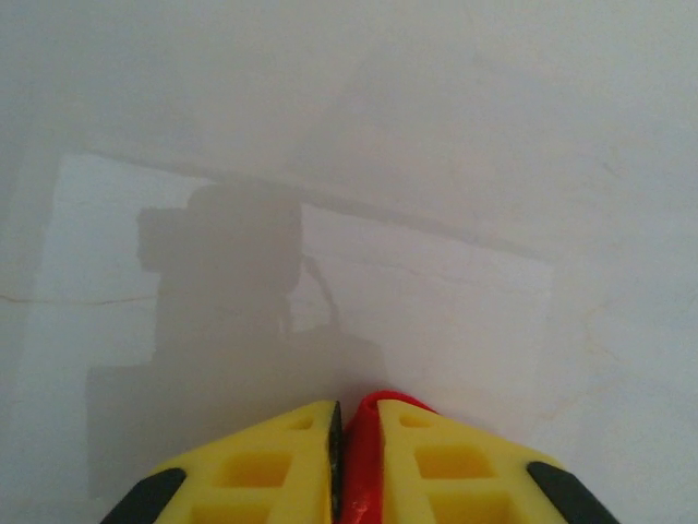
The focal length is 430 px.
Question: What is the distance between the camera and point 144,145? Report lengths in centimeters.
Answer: 8.0

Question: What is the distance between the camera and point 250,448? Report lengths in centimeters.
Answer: 7.1

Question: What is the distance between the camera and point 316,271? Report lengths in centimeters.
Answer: 9.0

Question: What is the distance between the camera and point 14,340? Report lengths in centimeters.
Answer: 7.5

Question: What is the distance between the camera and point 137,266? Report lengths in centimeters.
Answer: 8.0

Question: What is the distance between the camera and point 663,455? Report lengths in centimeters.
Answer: 12.0

